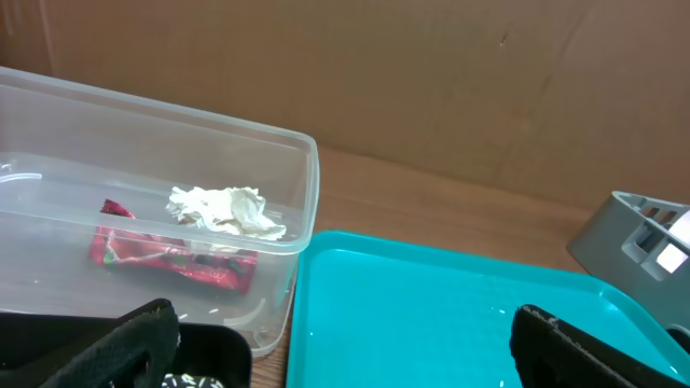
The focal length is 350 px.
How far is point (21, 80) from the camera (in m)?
0.316
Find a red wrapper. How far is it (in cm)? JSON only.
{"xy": [235, 274], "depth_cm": 23.6}
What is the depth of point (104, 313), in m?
0.252
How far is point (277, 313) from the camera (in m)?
0.278
